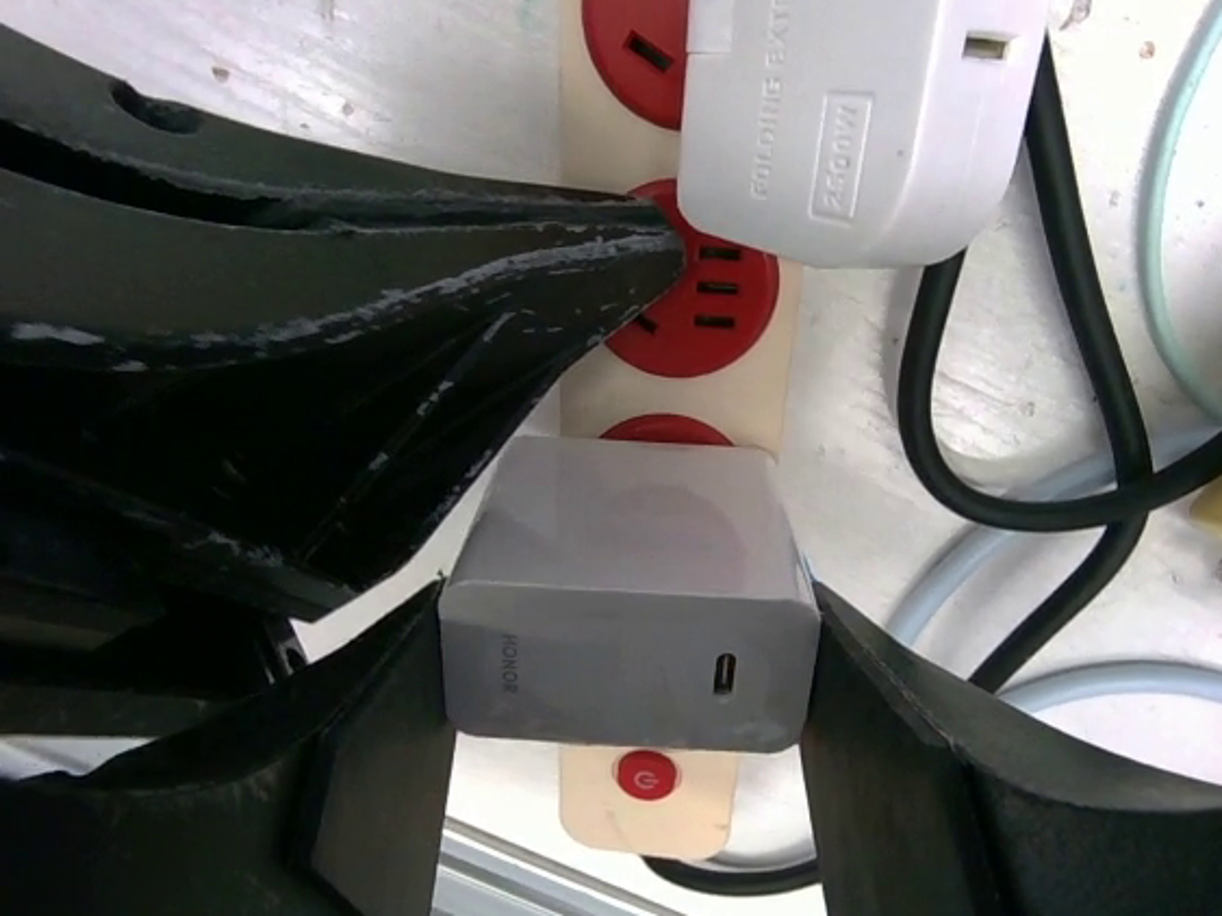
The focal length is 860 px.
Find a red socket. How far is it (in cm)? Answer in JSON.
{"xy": [717, 302], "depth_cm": 15.6}
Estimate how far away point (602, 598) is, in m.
0.120
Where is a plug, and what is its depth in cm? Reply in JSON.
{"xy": [619, 595], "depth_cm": 12.0}
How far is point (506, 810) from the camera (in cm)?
27.2
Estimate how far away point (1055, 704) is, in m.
0.225
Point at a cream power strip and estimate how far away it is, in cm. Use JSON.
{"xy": [641, 802], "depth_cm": 20.5}
